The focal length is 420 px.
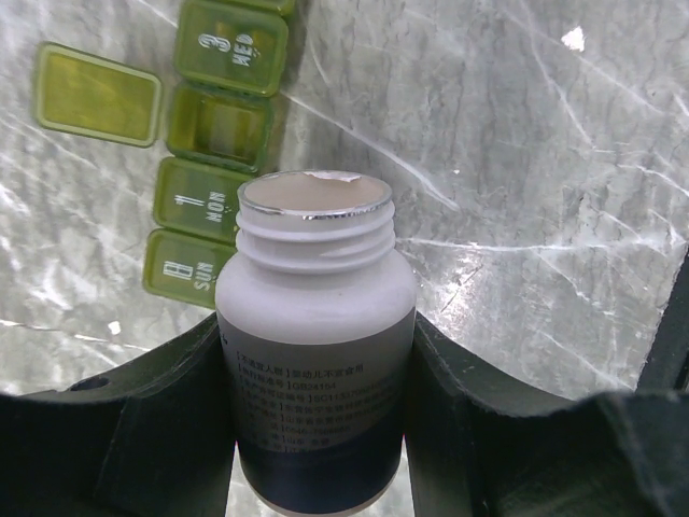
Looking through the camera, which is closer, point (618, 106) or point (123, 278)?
point (618, 106)

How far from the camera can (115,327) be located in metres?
0.208

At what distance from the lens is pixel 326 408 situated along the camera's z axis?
92 millimetres

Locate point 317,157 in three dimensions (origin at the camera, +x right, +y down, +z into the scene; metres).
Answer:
(-0.011, -0.045, 0.185)

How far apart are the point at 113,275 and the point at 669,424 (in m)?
0.218

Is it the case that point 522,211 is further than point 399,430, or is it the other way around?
point 522,211

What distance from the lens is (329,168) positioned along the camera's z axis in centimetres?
18.6

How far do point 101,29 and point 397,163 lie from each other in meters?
0.140

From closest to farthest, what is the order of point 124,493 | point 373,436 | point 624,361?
point 124,493, point 373,436, point 624,361

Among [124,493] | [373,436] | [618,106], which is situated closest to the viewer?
[124,493]

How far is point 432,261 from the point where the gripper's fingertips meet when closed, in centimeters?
6.5

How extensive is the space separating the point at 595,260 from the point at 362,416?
0.482ft

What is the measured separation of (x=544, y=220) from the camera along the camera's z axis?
0.607 ft

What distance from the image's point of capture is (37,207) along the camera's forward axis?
0.647 ft

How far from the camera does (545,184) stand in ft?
0.596

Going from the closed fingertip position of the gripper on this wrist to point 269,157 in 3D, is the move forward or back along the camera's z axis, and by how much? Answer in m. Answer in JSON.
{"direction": "forward", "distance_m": 0.037}

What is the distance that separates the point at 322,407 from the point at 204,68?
0.430 feet

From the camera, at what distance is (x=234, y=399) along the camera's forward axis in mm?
105

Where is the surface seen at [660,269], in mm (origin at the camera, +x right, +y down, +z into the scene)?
(142, 4, 187)

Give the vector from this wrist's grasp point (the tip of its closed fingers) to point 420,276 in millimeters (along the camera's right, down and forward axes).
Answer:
(41, -11, 44)

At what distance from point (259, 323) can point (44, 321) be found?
0.182 m

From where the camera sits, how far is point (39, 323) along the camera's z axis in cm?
21.0

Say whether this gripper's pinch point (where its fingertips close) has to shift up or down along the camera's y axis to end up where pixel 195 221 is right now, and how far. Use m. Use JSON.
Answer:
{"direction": "up", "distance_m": 0.034}

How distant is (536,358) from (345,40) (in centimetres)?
16.7

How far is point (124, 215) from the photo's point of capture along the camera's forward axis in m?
0.196

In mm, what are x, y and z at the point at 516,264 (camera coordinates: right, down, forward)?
(78, 1, 190)
